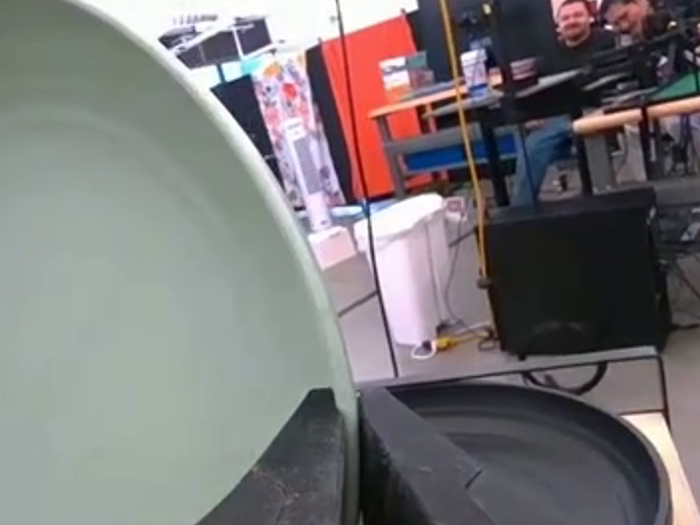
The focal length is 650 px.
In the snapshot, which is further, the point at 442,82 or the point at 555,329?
the point at 442,82

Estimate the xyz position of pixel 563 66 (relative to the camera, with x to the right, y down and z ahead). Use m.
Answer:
(0.921, -0.847, 2.951)

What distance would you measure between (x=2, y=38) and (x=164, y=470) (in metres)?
0.10

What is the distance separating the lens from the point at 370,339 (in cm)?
333.4

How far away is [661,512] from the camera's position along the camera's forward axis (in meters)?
0.22

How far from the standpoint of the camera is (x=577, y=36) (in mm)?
2941

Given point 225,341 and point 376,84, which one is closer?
point 225,341

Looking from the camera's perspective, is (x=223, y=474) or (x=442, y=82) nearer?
(x=223, y=474)

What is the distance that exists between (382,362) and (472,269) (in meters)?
0.86

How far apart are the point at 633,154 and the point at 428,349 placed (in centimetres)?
117.9

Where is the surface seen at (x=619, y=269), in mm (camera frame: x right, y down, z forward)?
(926, 29, 2321)

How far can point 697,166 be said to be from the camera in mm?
3092

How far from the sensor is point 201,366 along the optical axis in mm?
130

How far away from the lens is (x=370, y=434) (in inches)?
3.49

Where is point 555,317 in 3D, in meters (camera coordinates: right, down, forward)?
(0.758, 0.208, 2.464)

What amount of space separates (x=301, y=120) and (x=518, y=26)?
2.50 m

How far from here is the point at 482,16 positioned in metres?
2.98

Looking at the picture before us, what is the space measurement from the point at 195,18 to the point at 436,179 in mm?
2175

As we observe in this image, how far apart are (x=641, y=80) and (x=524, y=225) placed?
0.83m

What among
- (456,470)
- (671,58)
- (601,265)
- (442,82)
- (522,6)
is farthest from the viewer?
(442,82)

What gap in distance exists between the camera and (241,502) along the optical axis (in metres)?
0.06

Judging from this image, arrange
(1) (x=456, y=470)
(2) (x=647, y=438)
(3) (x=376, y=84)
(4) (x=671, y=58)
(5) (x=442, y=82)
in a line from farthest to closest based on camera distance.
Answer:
1. (3) (x=376, y=84)
2. (5) (x=442, y=82)
3. (4) (x=671, y=58)
4. (2) (x=647, y=438)
5. (1) (x=456, y=470)

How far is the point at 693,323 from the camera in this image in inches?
99.54
